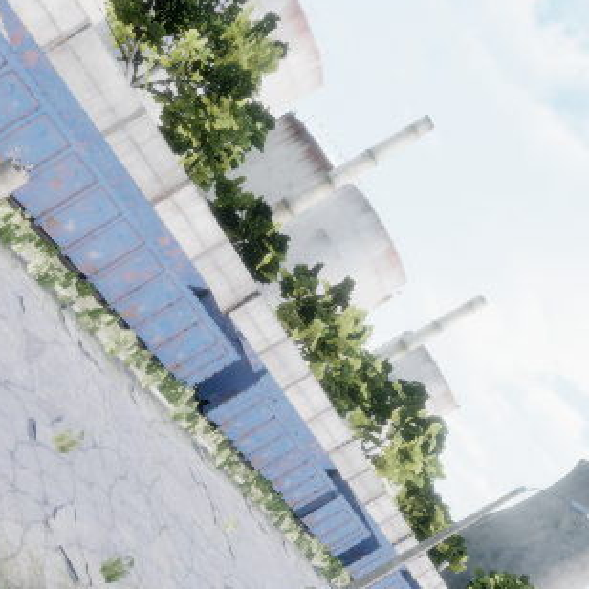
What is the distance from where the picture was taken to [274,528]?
68.1 ft

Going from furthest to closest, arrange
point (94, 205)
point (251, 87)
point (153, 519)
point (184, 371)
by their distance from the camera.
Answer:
1. point (251, 87)
2. point (184, 371)
3. point (94, 205)
4. point (153, 519)

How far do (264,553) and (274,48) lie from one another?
1907cm

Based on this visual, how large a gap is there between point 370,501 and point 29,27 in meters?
30.2

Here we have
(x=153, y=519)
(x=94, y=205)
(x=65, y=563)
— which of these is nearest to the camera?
(x=65, y=563)

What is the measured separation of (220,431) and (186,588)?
9.35 meters

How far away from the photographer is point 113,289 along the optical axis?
1705cm

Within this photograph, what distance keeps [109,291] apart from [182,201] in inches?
304

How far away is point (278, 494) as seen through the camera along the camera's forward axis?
927 inches

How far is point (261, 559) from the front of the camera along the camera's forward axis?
16990 millimetres

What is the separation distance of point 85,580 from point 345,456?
27.3 metres

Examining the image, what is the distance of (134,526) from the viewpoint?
426 inches

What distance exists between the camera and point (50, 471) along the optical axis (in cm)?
935

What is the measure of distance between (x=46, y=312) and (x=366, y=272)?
54.2 m

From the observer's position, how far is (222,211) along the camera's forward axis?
93.9ft

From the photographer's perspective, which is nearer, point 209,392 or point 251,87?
point 209,392

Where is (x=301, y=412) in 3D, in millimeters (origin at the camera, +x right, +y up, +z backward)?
(377, -6287, -31537)

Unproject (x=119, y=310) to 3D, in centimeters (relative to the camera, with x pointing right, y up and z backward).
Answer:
(-488, -56, -1741)

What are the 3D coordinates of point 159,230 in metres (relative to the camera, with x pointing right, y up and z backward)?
(-4.51, 2.02, -21.25)

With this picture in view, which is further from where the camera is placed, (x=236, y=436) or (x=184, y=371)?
(x=236, y=436)

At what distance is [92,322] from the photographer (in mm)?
14870

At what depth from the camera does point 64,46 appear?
2023 cm

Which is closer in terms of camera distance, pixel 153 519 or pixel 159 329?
pixel 153 519
